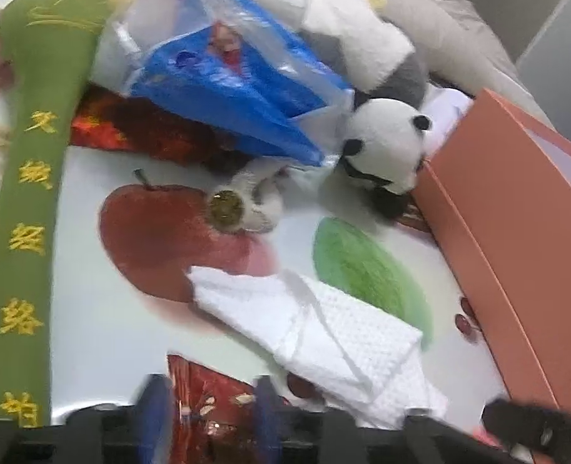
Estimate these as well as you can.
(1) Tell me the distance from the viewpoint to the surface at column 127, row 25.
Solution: 9.0 in
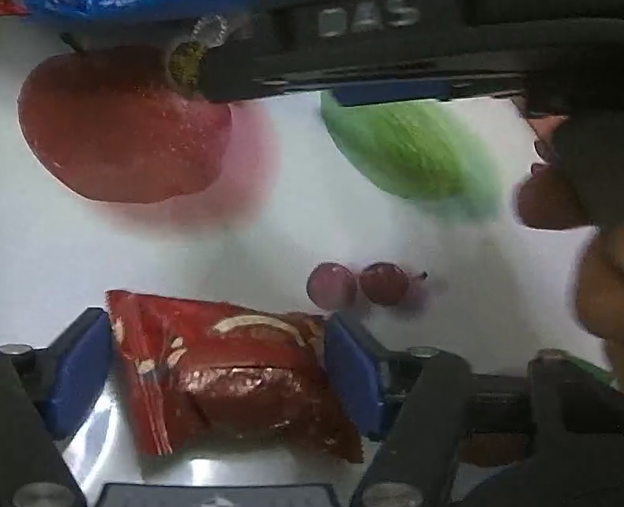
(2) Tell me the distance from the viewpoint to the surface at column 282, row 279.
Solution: 7.9 in
